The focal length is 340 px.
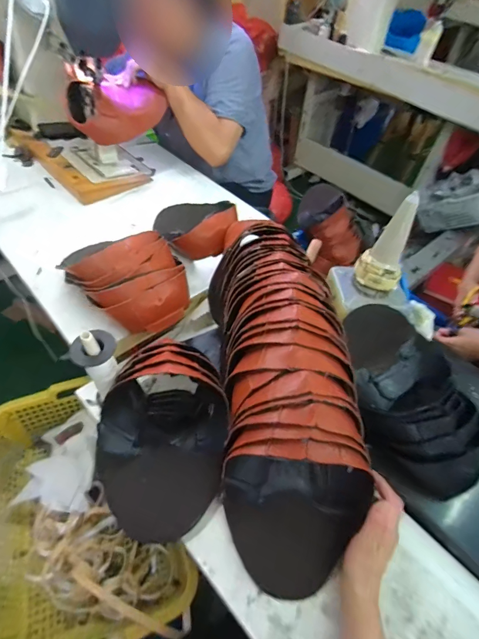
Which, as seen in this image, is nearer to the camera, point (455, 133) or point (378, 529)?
point (378, 529)

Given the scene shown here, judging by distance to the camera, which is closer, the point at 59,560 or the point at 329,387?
the point at 329,387

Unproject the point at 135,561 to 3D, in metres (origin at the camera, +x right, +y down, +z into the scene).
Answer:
(-0.211, 0.488, 0.695)

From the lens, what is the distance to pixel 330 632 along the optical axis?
1.362 feet

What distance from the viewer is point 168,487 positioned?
48.6 cm

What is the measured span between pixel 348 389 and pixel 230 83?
2.626 ft

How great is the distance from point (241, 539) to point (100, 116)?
37.78 inches

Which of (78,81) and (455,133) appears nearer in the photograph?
(78,81)

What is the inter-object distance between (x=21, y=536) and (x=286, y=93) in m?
2.45

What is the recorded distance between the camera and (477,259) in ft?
3.16

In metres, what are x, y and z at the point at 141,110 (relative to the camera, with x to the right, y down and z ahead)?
(-0.246, -0.526, 0.866)

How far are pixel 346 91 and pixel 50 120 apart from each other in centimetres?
171.5

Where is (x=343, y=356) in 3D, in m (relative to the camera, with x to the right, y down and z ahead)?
(0.143, 0.051, 0.472)

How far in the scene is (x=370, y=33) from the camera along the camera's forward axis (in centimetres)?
187.6

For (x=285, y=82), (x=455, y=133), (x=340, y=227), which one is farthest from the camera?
(x=285, y=82)

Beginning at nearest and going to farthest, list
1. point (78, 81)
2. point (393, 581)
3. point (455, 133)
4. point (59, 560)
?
1. point (393, 581)
2. point (59, 560)
3. point (78, 81)
4. point (455, 133)

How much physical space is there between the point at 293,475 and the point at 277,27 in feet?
7.96

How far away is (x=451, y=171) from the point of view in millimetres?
1684

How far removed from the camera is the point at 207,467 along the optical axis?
1.635 ft

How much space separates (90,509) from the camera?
2.284 ft

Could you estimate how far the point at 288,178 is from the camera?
232.0 centimetres

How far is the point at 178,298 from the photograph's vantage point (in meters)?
0.60

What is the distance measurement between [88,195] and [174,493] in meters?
0.73
